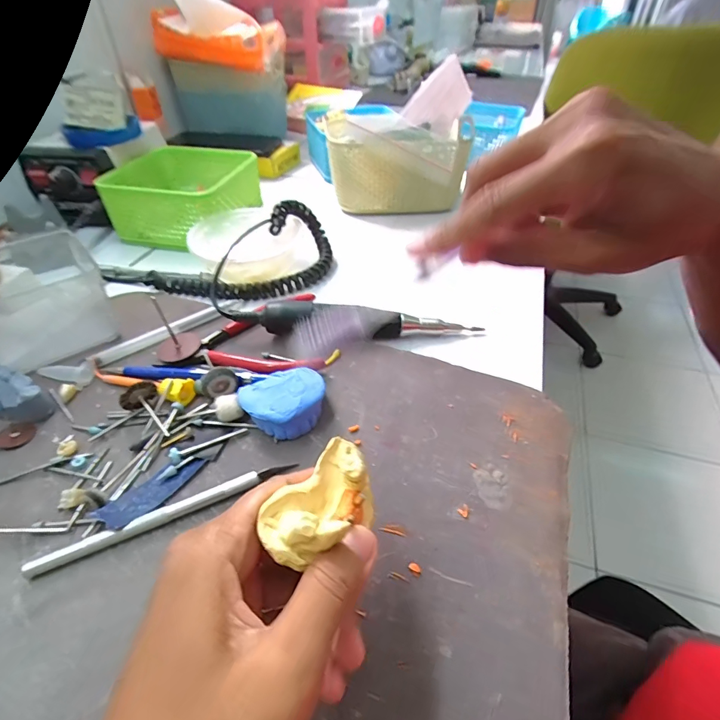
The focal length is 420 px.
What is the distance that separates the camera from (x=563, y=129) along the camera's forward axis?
18.2cm

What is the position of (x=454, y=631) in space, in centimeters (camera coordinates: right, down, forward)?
(4.2, 12.3, 18.9)

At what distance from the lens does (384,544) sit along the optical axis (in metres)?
0.219

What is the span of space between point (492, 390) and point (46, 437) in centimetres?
29.6

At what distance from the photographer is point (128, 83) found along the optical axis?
0.567 metres

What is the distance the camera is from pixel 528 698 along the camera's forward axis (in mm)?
172

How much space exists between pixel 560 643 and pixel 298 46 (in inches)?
35.96

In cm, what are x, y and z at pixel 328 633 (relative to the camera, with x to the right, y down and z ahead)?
(-1.0, 8.5, 13.1)

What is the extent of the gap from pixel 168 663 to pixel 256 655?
27mm

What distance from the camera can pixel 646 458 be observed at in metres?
1.203

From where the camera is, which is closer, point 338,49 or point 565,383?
point 338,49

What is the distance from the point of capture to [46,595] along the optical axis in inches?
7.82

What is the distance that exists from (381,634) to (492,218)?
0.638 feet

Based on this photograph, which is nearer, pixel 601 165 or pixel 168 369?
pixel 601 165

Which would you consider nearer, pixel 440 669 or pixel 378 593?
pixel 440 669

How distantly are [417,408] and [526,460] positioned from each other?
0.246 ft

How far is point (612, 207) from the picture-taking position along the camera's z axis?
0.573 ft

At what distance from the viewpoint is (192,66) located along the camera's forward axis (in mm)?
586

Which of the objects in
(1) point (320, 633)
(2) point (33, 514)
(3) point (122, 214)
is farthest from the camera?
(3) point (122, 214)

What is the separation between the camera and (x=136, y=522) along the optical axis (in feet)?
0.715

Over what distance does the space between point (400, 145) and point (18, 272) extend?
1.242 feet

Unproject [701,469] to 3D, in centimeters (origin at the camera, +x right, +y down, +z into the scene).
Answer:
(95.1, 30.5, 116.9)

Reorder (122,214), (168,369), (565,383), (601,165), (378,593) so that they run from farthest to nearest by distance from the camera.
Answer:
(565,383) → (122,214) → (168,369) → (378,593) → (601,165)
